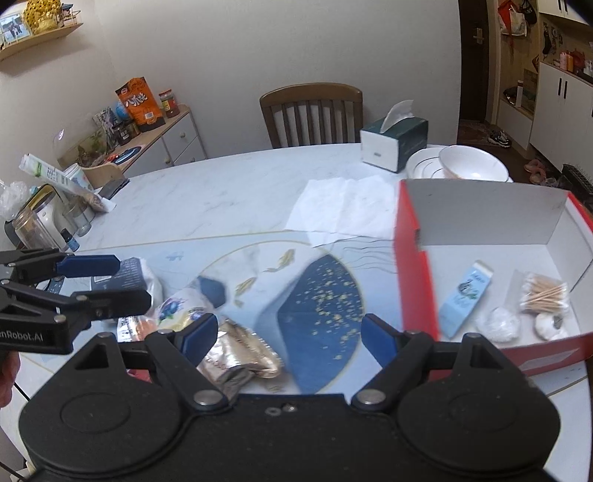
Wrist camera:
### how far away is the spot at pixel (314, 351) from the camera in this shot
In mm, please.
roughly 286 millimeters

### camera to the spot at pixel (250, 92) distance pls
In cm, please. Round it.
roughly 109 centimeters

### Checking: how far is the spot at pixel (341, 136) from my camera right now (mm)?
roughly 1157 millimeters

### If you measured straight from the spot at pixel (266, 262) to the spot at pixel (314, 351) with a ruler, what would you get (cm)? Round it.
roughly 15 centimeters

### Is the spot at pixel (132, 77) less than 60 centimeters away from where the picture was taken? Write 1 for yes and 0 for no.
0

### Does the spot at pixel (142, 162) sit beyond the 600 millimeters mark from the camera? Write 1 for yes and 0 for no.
1

